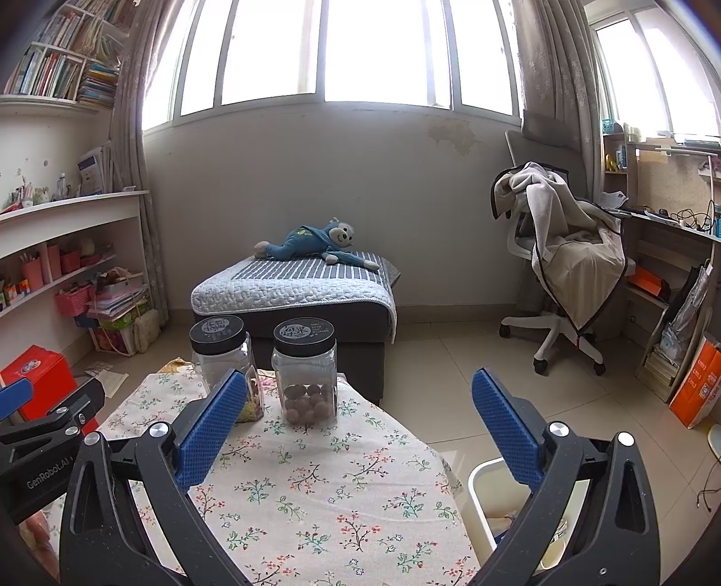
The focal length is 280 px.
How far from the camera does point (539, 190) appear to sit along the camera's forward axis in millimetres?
775

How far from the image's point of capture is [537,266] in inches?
30.38

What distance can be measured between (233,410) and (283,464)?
0.319 metres

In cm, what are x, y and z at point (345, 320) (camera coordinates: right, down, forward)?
(-3.7, 6.2, 68.2)

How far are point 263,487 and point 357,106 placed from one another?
4.400ft

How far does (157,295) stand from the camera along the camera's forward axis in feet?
3.800

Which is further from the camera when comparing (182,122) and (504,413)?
(182,122)

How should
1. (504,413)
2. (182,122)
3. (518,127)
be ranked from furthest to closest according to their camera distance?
(518,127) > (182,122) > (504,413)

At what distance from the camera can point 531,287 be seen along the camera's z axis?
127.2 cm

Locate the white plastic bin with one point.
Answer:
[485,488]

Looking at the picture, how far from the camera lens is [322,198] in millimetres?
1174

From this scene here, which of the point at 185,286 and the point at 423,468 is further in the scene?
the point at 185,286

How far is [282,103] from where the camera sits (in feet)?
3.318

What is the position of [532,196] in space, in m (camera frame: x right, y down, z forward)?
(0.602, -0.344, 0.799)

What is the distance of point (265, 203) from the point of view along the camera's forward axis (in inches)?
45.69

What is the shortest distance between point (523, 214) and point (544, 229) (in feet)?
1.092

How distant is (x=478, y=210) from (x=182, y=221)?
57.49 inches

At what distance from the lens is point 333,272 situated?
2.673ft
